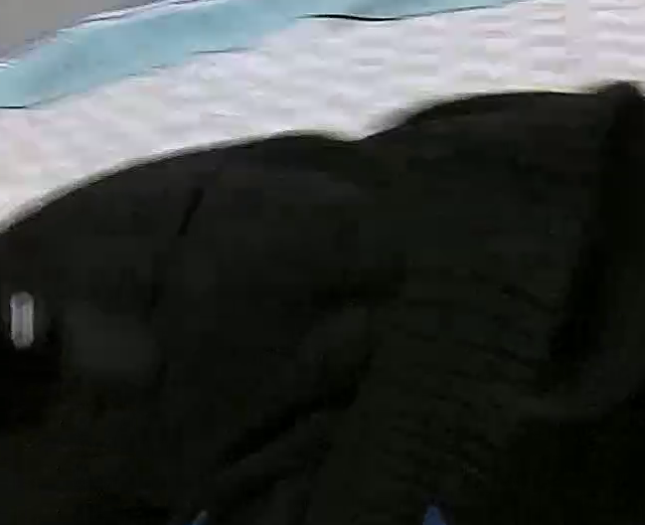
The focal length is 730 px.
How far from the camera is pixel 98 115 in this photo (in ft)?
1.68

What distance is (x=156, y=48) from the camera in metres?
0.61

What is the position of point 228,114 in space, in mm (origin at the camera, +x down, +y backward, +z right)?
(-87, -432, -54)

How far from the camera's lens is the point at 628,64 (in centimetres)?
31.7

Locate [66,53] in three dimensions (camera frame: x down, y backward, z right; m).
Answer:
(-0.200, -0.657, -0.236)

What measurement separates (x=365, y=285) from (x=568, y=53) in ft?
0.80

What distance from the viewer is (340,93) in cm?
40.5

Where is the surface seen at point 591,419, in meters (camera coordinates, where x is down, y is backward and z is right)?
(0.029, -0.134, 0.051)

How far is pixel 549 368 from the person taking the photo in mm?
140

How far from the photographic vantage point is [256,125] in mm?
406

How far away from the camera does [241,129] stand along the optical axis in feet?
1.33

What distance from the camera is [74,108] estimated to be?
1.838ft

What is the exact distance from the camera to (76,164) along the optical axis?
17.51 inches

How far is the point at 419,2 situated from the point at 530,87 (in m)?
0.20
